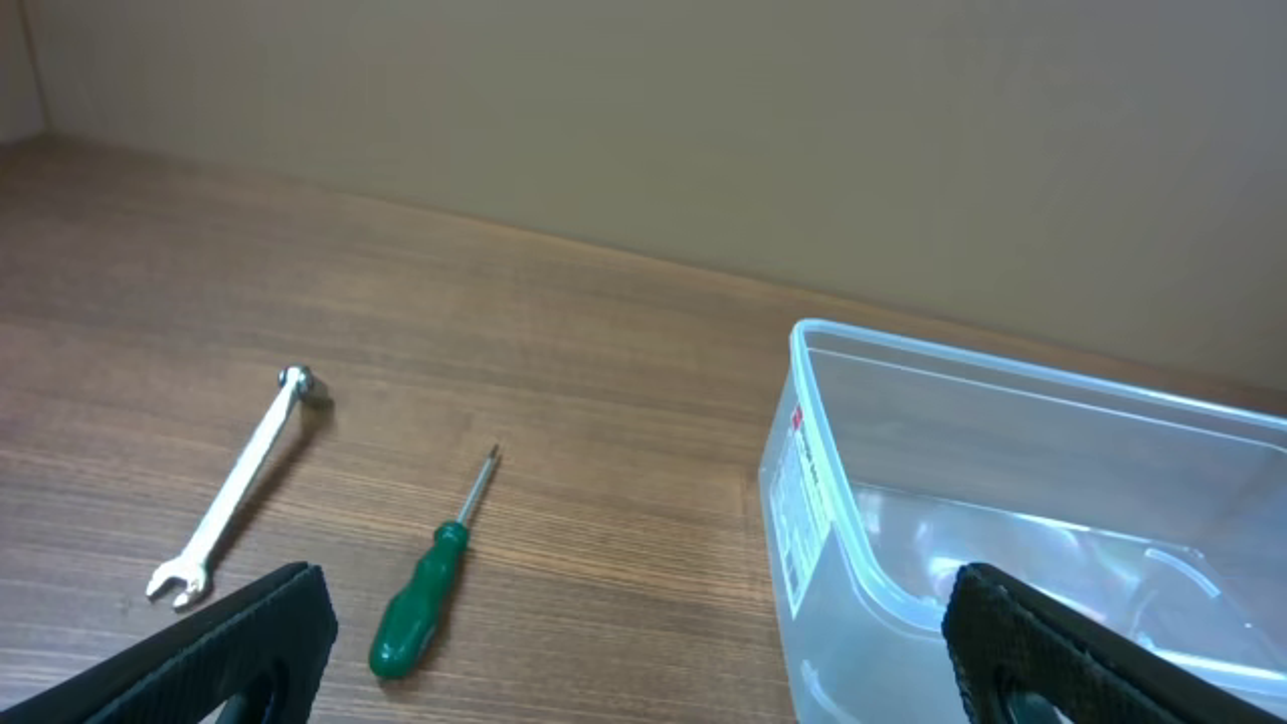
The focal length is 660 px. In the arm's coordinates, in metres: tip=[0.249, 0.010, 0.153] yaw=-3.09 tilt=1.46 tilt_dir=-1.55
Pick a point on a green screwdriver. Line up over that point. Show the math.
Green screwdriver: pixel (409, 624)
Going straight down, the gripper lands: below the image
Gap right in the image ≈ -0.057 m
Gap up in the image ≈ 0.091 m
Image right, in the arm's axes = (cos(yaw), sin(yaw)) = (cos(-3.09), sin(-3.09)) = (-0.999, -0.052)
Image up, in the arm's axes = (-sin(yaw), cos(yaw)) = (0.052, -0.999)
Move = gap right × image right + gap up × image up = -0.057 × (-0.999, -0.052) + 0.091 × (0.052, -0.999) = (0.062, -0.088) m
New position = tip + move = (0.249, 0.010) + (0.062, -0.088) = (0.311, -0.078) m
Distance to move = √(0.062² + (-0.088)²) = 0.108 m
Lined up before the move (within 0.02 m)? 0.108 ≥ 0.02, so no
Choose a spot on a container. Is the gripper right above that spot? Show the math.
Container: pixel (954, 455)
Going straight down, the gripper lands: below the image
Gap right in the image ≈ 0.211 m
Gap up in the image ≈ 0.226 m
Image right, in the arm's axes = (cos(yaw), sin(yaw)) = (cos(-3.09), sin(-3.09)) = (-0.999, -0.052)
Image up, in the arm's axes = (-sin(yaw), cos(yaw)) = (0.052, -0.999)
Move = gap right × image right + gap up × image up = 0.211 × (-0.999, -0.052) + 0.226 × (0.052, -0.999) = (-0.199, -0.237) m
New position = tip + move = (0.249, 0.010) + (-0.199, -0.237) = (0.050, -0.227) m
Distance to move = √((-0.199)² + (-0.237)²) = 0.309 m
Lined up (within 0.02 m)? 0.309 ≥ 0.02, so no
